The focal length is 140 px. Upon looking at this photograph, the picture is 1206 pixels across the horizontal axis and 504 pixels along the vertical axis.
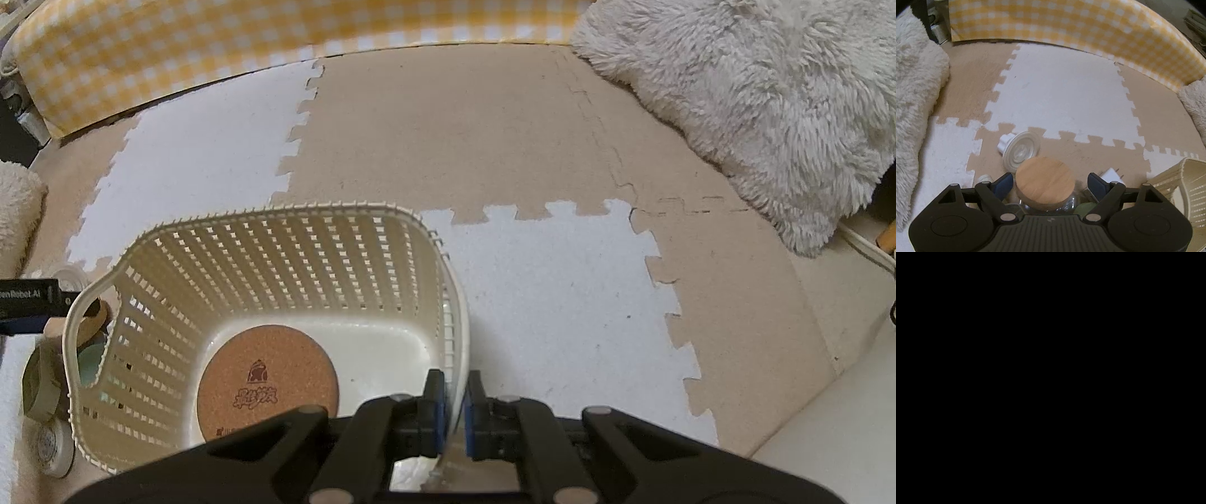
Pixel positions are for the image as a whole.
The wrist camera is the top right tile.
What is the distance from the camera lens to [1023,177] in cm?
13.2

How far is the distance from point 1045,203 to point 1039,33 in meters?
0.394

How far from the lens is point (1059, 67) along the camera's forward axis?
0.965 ft

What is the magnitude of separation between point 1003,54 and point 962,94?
15.4 centimetres

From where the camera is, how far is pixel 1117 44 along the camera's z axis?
1.002 ft

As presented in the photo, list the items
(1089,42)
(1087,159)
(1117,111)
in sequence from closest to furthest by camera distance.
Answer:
(1087,159) < (1117,111) < (1089,42)

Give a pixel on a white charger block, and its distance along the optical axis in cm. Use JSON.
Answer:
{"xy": [1112, 175], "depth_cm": 17.4}

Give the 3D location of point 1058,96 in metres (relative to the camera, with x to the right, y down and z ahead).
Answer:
(0.014, -0.080, 0.252)

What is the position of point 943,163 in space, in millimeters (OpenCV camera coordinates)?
(-155, 32, 164)

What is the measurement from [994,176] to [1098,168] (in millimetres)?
145

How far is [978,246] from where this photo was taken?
0.038m

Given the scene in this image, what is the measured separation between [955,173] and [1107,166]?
222mm

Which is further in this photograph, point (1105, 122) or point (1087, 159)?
point (1105, 122)

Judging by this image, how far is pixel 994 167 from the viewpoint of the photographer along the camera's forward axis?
0.587 feet

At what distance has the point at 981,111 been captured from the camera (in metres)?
0.213

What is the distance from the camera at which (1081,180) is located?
7.47 inches

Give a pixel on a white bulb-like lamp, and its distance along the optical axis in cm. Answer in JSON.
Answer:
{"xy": [1020, 151], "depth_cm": 16.8}

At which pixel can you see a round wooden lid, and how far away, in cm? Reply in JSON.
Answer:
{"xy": [1044, 183], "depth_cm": 13.0}

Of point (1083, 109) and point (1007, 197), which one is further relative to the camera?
point (1083, 109)

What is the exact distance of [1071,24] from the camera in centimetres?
27.2
